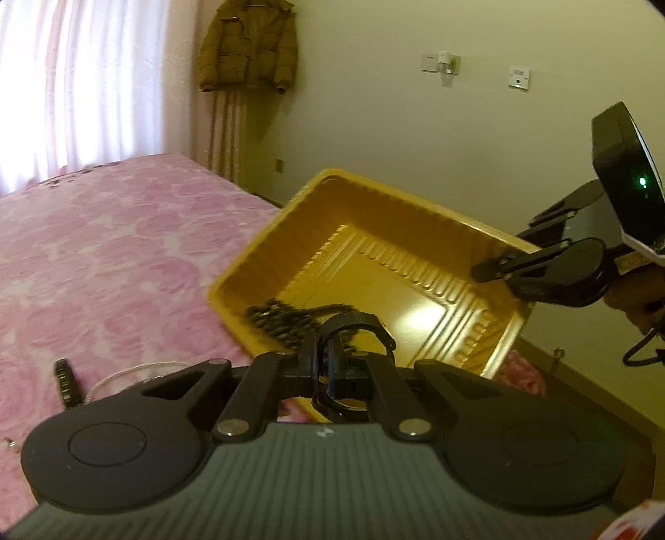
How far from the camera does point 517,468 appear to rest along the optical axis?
40mm

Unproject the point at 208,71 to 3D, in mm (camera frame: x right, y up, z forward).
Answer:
(-662, 1086, 1424)

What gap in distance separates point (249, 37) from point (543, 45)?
1.546 m

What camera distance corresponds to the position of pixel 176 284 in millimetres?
388

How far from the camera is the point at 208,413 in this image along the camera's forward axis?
0.071 meters

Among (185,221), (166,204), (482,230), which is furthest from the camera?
(166,204)

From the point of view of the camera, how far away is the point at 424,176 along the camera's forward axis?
4.141ft

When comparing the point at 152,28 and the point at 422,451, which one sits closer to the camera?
the point at 422,451

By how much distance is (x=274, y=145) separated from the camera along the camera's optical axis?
6.507 ft

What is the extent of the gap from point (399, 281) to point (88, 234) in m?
0.609

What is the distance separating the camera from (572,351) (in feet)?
2.994

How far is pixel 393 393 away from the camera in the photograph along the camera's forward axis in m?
0.074

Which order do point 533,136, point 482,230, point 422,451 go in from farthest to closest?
point 533,136 → point 482,230 → point 422,451

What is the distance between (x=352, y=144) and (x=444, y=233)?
1.357 m

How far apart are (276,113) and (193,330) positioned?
190.3 cm

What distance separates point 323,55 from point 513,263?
1699mm

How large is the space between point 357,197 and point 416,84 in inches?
43.81

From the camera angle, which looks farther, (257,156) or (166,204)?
(257,156)

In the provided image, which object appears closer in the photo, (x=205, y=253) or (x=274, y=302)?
(x=274, y=302)

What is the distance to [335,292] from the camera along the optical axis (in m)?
0.336

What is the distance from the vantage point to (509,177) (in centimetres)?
97.8

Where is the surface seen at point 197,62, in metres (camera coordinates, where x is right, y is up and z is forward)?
(-0.753, 1.186, 1.442)

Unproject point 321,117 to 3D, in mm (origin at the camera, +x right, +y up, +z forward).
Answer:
(-20, 817, 1607)
